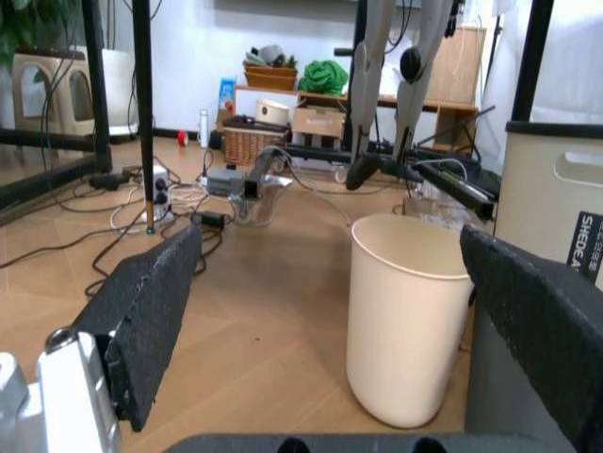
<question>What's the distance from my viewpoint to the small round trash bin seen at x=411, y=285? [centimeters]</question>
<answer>46.0 centimeters</answer>
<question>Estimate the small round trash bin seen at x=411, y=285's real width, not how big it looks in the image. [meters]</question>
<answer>0.189 meters</answer>
